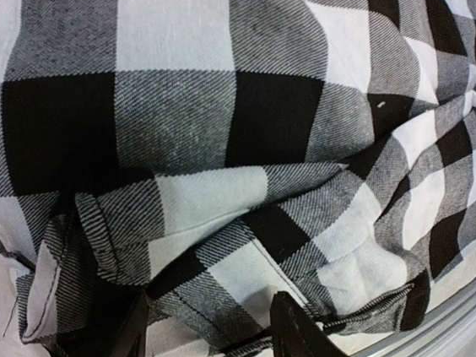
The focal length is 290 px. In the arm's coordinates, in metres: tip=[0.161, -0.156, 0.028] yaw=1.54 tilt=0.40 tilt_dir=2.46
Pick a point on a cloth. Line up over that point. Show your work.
Cloth: at (222, 134)
Spot straight below the gripper: (208, 306)
Error right in the picture: about 0.007 m
Error up in the picture: about 0.059 m
Picture right, in the arm's axes = (cos(yaw), sin(yaw)) = (cos(1.54), sin(1.54)) = (0.031, 1.000)
Picture up, in the arm's axes = (-sin(yaw), cos(yaw)) = (-1.000, 0.031)
Move = error right * picture right + error up * picture up = 0.007 * (0.031, 1.000) + 0.059 * (-1.000, 0.031) = (-0.059, 0.009) m
New position = tip + move = (0.161, -0.156) + (-0.059, 0.009) = (0.102, -0.147) m
Length of the move = sqrt((-0.059)^2 + 0.009^2) = 0.060 m
Lined up already (within 0.02 m)? 0.060 >= 0.02, so no
